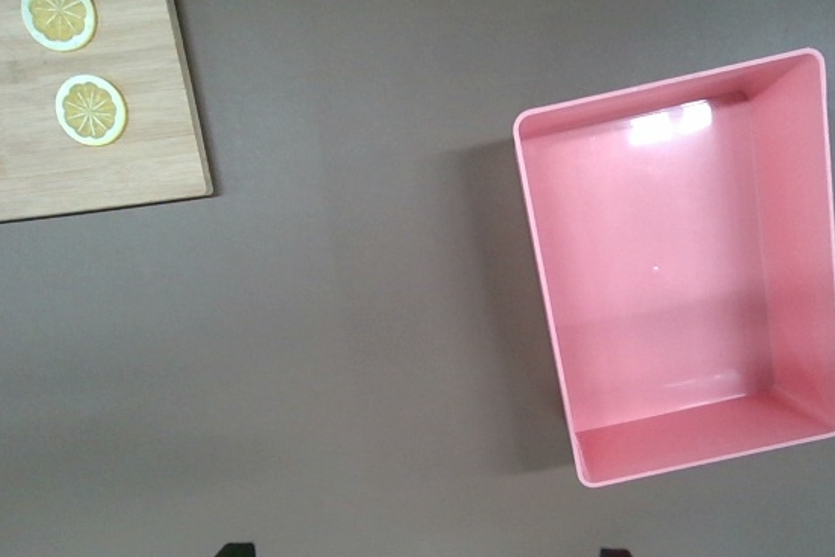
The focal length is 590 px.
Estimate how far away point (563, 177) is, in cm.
55.1
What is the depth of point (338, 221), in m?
0.558
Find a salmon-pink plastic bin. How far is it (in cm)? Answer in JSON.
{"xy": [681, 203], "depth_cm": 56.0}
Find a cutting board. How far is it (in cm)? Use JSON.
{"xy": [46, 173], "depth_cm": 52.3}
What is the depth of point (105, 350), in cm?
58.0
